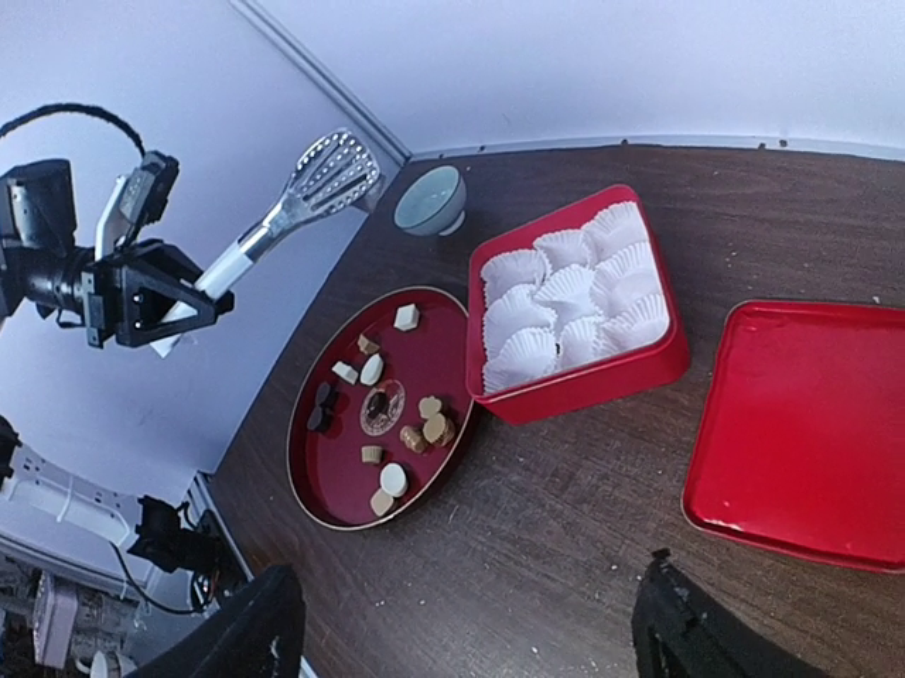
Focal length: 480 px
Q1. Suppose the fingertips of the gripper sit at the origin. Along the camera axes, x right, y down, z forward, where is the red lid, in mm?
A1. 229, 40, 171

